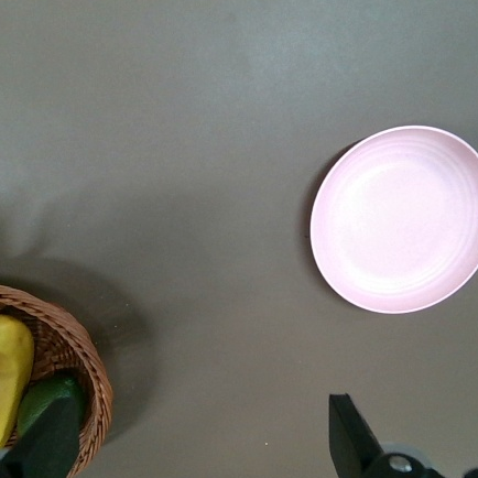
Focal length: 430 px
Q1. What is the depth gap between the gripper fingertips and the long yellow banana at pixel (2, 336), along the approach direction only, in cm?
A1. 22.0

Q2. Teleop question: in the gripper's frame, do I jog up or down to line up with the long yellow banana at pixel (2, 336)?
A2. down

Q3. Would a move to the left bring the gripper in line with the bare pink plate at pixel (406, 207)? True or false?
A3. False.

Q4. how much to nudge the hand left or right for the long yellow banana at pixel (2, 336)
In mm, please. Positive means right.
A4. -196

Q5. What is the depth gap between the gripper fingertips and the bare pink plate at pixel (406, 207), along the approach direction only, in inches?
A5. 11.6

